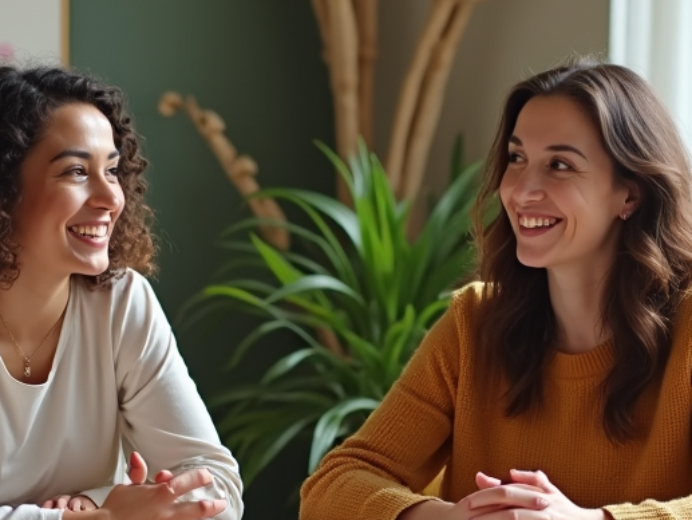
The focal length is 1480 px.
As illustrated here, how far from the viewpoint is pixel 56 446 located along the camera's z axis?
223cm

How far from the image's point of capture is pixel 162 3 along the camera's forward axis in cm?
414

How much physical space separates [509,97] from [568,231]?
0.29 meters

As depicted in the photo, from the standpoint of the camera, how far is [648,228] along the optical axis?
221cm

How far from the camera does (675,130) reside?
7.48ft

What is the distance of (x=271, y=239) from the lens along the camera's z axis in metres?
4.06

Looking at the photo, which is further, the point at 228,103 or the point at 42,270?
the point at 228,103

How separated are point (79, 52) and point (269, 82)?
574mm

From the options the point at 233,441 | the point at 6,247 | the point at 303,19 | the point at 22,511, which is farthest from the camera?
the point at 303,19

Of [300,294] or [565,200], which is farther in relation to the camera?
[300,294]

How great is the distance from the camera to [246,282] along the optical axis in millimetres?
3740

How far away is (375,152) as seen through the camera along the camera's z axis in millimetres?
4400

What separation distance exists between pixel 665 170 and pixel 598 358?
0.31 m

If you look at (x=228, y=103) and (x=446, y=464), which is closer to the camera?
(x=446, y=464)

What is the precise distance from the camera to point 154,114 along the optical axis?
4.11m

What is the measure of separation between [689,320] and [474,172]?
1.65m

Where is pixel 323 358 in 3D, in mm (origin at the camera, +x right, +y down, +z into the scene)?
(-58, 251, 3759)

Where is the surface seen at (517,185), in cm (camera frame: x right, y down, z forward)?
(26, -11, 222)

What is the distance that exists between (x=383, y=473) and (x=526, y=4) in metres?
2.06

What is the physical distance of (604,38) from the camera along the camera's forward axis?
12.0ft

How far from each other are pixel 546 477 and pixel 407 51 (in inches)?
101

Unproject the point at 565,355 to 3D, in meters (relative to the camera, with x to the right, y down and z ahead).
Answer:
(0.32, 0.14, 2.16)

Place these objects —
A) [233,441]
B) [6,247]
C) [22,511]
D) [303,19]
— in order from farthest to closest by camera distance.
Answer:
[303,19] → [233,441] → [6,247] → [22,511]
